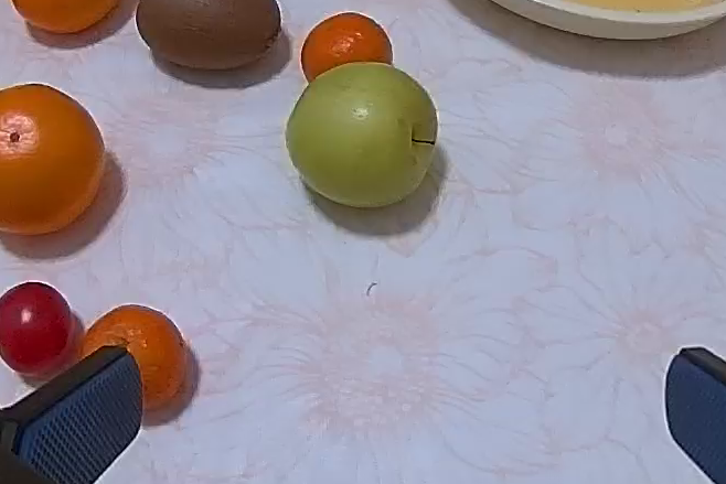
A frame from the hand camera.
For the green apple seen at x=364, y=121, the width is 5.4 cm.
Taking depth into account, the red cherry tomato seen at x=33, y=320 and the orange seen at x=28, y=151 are 6.2 cm apart.
